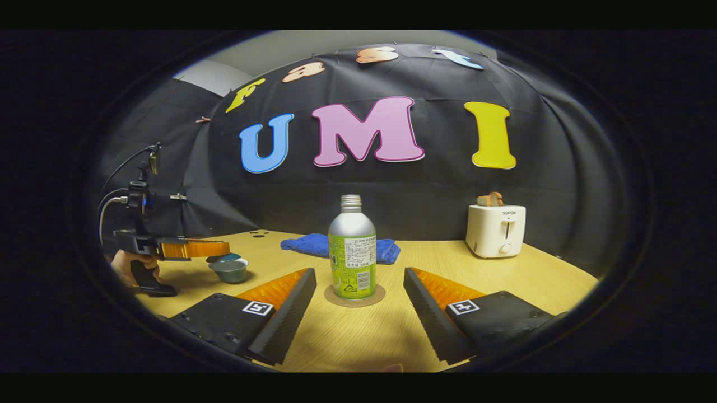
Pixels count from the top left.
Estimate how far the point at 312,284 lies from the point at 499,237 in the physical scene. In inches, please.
16.2 in

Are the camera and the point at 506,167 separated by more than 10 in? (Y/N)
Y

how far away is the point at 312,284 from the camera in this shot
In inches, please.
5.6 in

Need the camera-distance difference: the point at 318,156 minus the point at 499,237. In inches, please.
10.2 in

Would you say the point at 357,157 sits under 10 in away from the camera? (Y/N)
N

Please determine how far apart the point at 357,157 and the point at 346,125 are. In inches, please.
5.2 in

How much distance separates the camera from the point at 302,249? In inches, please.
19.5 in

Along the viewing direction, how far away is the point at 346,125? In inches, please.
20.7 in

